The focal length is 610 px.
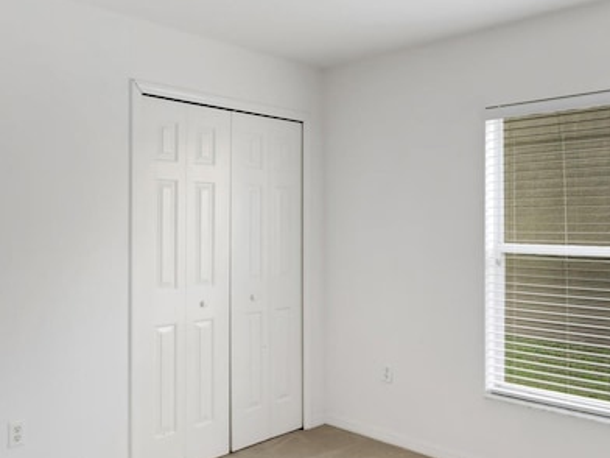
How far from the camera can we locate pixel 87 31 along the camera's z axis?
306 centimetres

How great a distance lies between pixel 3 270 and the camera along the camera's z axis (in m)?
2.78

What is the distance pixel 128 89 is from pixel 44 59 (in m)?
0.43

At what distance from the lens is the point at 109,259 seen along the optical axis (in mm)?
3152

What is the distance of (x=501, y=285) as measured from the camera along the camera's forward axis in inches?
134

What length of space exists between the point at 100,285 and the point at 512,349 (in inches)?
87.0

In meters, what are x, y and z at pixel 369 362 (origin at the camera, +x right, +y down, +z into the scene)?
(0.42, 0.87, 4.01)

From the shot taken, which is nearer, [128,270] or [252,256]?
[128,270]

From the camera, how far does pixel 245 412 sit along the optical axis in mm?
3827

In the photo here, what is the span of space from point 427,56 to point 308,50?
2.40 feet

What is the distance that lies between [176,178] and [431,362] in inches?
72.4

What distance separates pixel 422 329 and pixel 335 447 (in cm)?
91

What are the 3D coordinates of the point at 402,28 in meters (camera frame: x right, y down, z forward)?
(0.54, -1.10, 3.36)

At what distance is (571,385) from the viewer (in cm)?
311

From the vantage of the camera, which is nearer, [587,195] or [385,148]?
[587,195]

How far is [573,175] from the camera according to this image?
3.10m

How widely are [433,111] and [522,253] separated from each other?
98cm

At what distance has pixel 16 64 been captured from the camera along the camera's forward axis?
2821mm

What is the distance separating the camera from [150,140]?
331cm

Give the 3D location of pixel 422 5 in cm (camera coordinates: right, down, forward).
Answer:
(58, -110, 300)
